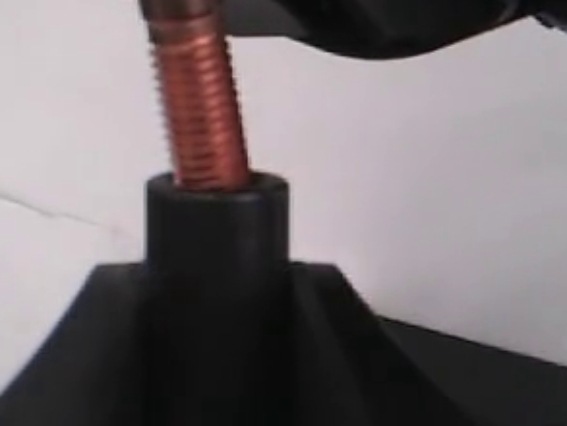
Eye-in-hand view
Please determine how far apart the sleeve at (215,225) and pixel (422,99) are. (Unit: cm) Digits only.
61.3
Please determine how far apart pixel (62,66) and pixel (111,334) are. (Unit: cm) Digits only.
65.0
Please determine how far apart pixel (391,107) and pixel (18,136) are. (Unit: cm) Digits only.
29.6
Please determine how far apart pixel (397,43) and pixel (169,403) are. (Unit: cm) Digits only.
7.7
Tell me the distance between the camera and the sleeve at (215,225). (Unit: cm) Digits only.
10.8
